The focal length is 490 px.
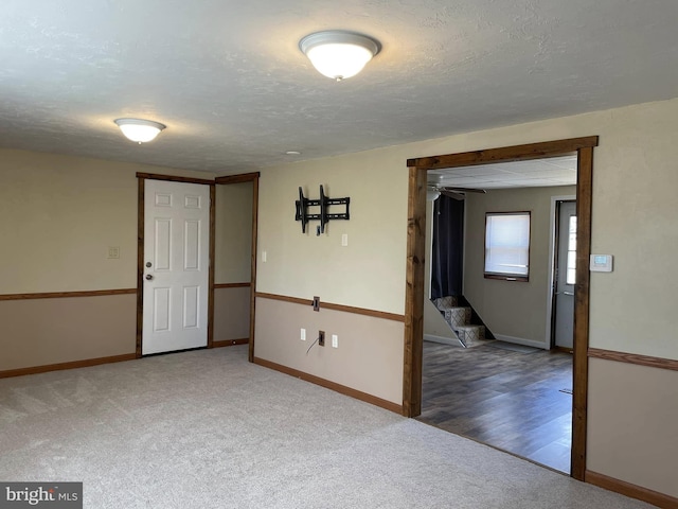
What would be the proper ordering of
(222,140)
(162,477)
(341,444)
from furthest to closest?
(222,140) → (341,444) → (162,477)

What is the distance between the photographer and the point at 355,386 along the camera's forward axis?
446 centimetres

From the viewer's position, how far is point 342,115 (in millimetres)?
3182

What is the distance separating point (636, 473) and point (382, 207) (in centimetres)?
255

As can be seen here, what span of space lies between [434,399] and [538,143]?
8.01ft

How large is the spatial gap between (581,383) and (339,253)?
7.72ft

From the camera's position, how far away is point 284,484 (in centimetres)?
284

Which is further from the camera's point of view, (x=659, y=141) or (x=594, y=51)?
(x=659, y=141)

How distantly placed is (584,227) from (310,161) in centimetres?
277

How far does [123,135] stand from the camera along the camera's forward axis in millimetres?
4000

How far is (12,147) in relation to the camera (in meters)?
4.71

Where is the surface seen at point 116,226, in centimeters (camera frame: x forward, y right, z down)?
(550, -248, -31)

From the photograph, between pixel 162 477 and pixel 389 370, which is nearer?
pixel 162 477

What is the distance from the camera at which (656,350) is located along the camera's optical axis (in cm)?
273

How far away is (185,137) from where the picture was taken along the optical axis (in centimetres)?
405

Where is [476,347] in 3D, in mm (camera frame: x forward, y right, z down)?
(6914, 1920, 1298)

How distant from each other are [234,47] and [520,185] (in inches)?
216

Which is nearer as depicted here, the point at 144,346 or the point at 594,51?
the point at 594,51

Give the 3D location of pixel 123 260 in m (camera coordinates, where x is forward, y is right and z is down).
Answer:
(5.57, -2.43, 0.07)

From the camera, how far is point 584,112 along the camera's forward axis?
9.77 ft

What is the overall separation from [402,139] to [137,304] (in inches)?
144

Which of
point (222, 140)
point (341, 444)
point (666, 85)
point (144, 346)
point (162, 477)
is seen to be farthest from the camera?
point (144, 346)

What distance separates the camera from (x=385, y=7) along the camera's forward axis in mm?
1726
